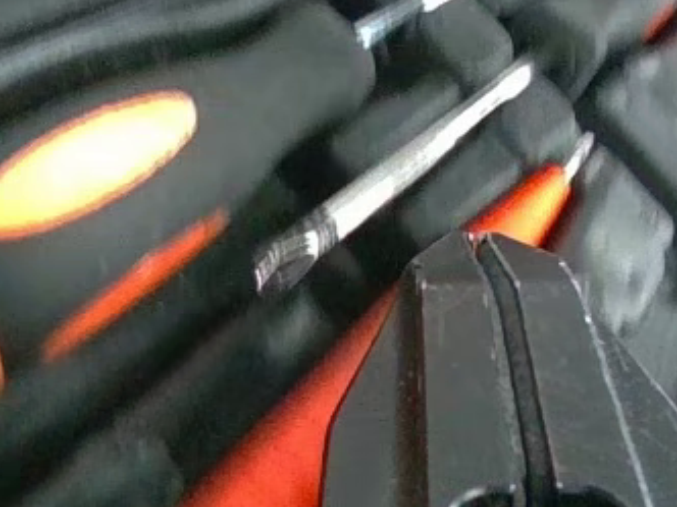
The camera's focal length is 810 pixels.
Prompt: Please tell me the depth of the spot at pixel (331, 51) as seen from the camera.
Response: 112 millimeters

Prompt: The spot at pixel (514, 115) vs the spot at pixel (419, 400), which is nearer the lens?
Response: the spot at pixel (419, 400)

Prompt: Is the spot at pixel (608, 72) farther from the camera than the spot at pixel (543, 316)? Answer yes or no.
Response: yes

